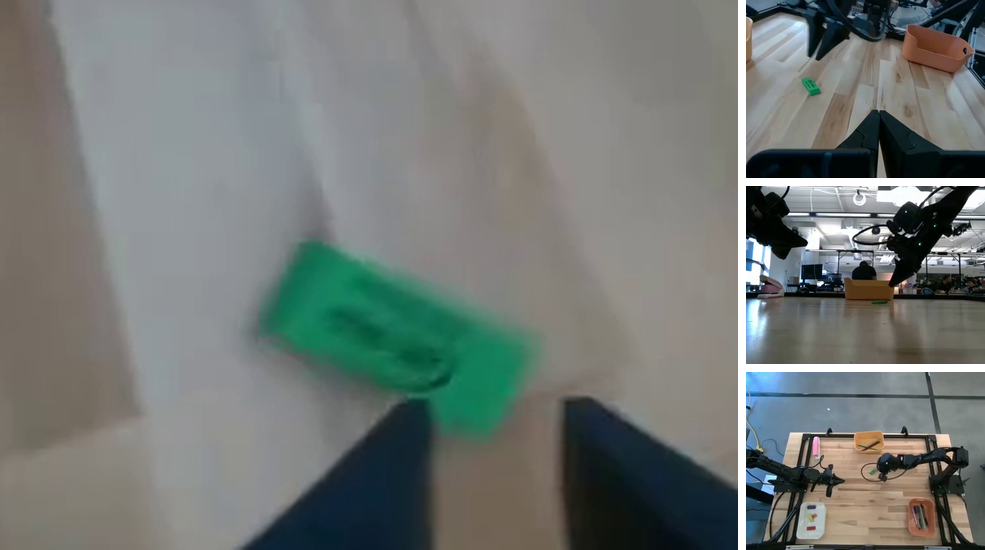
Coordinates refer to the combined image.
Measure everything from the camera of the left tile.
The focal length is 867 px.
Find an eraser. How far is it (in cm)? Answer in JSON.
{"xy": [395, 338], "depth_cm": 16.1}
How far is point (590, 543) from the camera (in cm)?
9.0
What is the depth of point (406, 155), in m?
0.176
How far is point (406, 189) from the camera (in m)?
0.174
